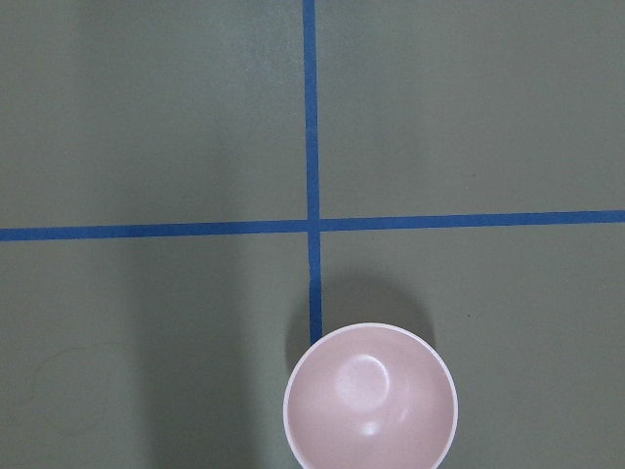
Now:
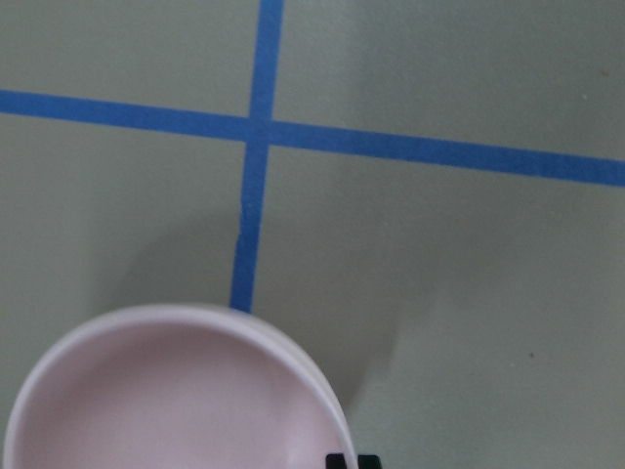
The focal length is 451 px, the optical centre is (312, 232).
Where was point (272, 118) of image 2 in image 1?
[319, 218]
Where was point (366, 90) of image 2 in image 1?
[364, 198]
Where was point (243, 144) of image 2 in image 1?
[306, 233]
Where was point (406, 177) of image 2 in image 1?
[391, 237]
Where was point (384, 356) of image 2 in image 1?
hidden
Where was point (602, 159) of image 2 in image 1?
[481, 215]
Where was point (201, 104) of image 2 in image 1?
[281, 216]
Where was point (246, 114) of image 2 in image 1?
[306, 218]
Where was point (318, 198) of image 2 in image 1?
[349, 255]
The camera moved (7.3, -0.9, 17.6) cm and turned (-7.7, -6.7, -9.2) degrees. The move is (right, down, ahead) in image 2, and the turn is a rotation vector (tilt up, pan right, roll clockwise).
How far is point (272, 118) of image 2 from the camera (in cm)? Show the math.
In image 1: (319, 218)
Lens distortion: small
With the camera's turn undone = (319, 218) rotated by (7.7, 6.7, 9.2) degrees = (380, 162)
Shift in x = 380 − 272 = 108 px
Pixels from centre = 380 − 312 = 68 px
Depth = (focal length × move right − pixels from centre × move ahead) / shift = (451 × 7.3 − 68 × 17.6) / 108 = (3292.3 − 1196.8) / 108 = 2095.5 / 108 = 19.4 cm
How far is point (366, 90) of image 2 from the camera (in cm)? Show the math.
In image 1: (364, 198)
Lens distortion: small
With the camera's turn undone = (364, 198) rotated by (7.7, 6.7, 9.2) degrees = (430, 148)
Shift in x = 430 − 366 = 64 px
Pixels from centre = 430 − 312 = 118 px
Depth = (focal length × move right − pixels from centre × move ahead) / shift = (451 × 7.3 − 118 × 17.6) / 64 = (3292.3 − 2076.8) / 64 = 1215.5 / 64 = 19.0 cm
